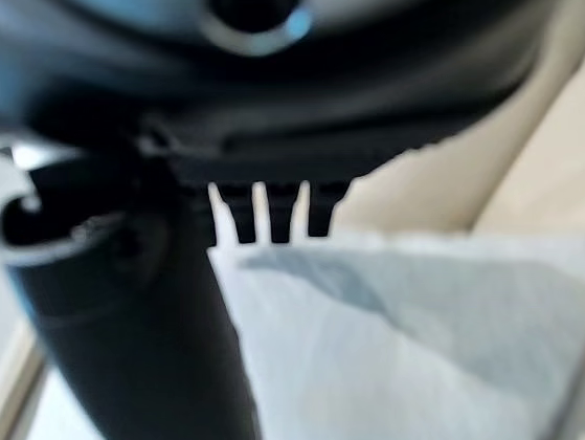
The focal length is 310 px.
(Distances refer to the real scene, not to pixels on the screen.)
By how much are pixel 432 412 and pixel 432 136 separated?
0.493ft

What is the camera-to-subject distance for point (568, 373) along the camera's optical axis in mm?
151

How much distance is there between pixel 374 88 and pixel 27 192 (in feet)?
0.214

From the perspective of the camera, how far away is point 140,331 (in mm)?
58

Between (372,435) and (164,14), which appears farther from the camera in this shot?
(372,435)

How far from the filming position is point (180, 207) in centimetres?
6.4

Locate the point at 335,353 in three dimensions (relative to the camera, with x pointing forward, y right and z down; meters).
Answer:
(0.175, 0.024, 0.075)

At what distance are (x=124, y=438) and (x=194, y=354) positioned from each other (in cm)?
2.6

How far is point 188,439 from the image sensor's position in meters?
0.072

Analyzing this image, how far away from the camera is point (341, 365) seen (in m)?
0.171

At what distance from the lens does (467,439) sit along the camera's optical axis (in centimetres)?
14.6

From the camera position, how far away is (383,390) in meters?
0.163

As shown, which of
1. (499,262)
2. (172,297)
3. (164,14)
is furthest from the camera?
(499,262)

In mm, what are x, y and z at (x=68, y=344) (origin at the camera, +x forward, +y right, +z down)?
(55, -42, 23)

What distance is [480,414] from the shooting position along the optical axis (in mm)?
150

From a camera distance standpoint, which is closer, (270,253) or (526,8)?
(526,8)

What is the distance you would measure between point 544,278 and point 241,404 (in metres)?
0.153

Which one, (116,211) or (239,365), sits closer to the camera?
(116,211)

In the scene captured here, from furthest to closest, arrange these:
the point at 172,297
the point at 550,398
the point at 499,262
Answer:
the point at 499,262, the point at 550,398, the point at 172,297

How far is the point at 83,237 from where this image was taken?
0.051 m

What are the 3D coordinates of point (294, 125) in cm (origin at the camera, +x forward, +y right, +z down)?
(5.5, 0.0, -1.6)
